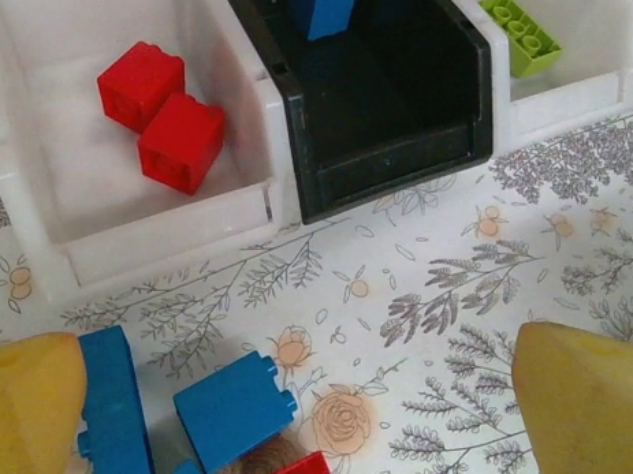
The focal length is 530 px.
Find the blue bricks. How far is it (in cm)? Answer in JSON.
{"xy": [235, 406], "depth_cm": 21.1}
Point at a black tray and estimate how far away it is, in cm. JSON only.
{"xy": [393, 160], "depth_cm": 27.7}
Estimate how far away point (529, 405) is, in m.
0.088
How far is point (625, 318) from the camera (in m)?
0.288
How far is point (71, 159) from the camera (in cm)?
29.8
